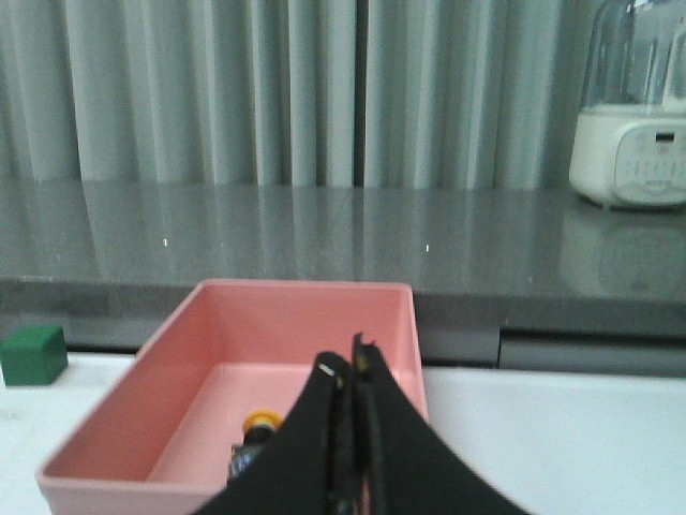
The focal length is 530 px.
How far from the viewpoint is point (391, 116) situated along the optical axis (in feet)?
3.885

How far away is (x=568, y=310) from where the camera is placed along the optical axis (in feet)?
1.935

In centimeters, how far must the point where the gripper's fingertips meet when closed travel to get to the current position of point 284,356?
51.6

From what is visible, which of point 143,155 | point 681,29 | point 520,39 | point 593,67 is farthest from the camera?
point 143,155

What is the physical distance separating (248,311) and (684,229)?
27.68 inches

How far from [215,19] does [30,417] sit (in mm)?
885

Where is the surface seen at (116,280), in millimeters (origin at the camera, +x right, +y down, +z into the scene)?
(-266, 42, 632)

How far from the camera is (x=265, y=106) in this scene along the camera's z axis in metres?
1.185

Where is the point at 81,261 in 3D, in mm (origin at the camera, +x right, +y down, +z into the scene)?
(-336, 21, 694)

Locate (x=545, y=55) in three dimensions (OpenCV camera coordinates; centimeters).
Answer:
(42.1, -38.8, 109.0)

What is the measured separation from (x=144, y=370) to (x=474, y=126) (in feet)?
2.980

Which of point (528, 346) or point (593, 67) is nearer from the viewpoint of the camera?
point (528, 346)

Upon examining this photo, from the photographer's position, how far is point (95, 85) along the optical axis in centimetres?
120.6

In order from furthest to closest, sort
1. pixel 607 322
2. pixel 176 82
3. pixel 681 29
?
pixel 176 82, pixel 681 29, pixel 607 322

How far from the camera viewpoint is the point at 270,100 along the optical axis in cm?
119.0

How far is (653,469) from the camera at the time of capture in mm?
459

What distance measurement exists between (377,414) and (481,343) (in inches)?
22.10

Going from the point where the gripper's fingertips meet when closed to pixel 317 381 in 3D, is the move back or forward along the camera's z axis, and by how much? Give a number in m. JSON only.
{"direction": "back", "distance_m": 0.020}

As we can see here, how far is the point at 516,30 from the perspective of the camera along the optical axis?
1105 mm

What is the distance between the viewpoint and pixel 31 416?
53.4 cm

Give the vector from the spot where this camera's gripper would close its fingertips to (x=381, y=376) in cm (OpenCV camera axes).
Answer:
(0.5, -0.8, -1.8)

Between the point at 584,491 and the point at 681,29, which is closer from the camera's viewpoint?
the point at 584,491

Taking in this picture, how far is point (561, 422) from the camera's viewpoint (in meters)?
0.523

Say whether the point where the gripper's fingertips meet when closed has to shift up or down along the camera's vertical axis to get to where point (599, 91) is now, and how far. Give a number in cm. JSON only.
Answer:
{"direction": "up", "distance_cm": 31.7}

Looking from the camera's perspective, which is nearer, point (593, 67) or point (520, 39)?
point (593, 67)

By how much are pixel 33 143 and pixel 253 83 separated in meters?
0.539

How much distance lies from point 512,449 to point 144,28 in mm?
1102
